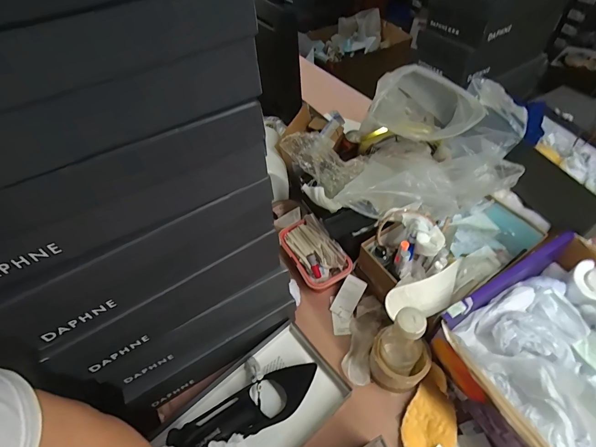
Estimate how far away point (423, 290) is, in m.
0.532
